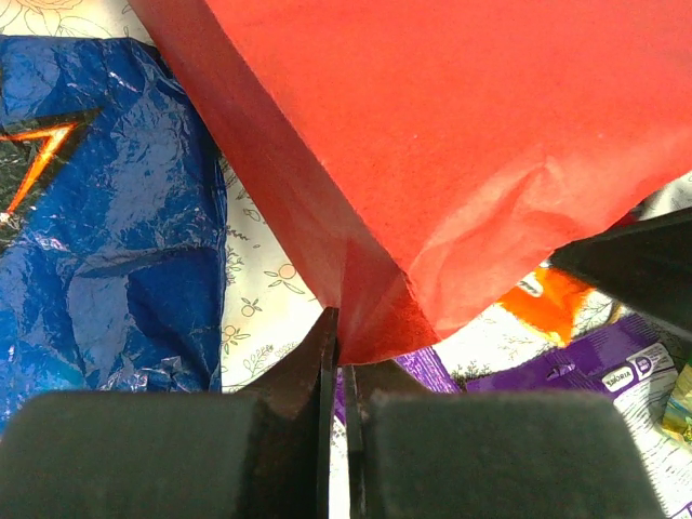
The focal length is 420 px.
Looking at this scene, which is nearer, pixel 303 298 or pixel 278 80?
pixel 278 80

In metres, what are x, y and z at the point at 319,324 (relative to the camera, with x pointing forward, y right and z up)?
(0.125, -0.009, -0.018)

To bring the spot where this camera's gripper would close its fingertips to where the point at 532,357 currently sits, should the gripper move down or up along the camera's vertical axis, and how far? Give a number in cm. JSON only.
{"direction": "down", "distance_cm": 3.4}

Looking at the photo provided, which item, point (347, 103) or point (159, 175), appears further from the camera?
point (159, 175)

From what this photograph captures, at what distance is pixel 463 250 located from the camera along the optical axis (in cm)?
7.8

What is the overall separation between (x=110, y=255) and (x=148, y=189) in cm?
3.4

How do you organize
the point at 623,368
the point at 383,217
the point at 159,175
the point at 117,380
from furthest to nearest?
1. the point at 623,368
2. the point at 159,175
3. the point at 117,380
4. the point at 383,217

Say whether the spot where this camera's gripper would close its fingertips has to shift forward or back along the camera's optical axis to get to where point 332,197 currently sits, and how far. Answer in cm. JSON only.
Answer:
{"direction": "back", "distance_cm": 6.5}

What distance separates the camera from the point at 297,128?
86mm

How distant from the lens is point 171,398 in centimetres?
3.4

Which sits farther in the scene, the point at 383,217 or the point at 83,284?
the point at 83,284

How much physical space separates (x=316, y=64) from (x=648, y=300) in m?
0.172

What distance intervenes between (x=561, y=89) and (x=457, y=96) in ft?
0.070

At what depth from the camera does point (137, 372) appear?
17.0cm

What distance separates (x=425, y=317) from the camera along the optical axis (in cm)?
7.9

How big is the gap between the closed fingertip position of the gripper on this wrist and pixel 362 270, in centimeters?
6.6

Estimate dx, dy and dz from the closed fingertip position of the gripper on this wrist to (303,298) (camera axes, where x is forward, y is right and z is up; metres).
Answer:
(0.065, -0.019, 0.002)

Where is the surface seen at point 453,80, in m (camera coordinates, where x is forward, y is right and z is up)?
(0.088, 0.022, 0.039)

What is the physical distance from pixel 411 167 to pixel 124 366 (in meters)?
0.148

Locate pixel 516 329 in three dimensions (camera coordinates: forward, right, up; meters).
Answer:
(0.241, 0.096, -0.036)

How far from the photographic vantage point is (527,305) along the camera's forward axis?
0.223 meters

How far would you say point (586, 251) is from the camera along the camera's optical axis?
0.198 m

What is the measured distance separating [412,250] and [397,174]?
0.015m

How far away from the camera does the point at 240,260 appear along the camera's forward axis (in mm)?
209

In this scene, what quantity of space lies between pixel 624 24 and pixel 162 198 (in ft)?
0.587

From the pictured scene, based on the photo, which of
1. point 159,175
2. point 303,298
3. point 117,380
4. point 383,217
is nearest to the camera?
point 383,217

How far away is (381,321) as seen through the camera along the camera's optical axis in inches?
3.38
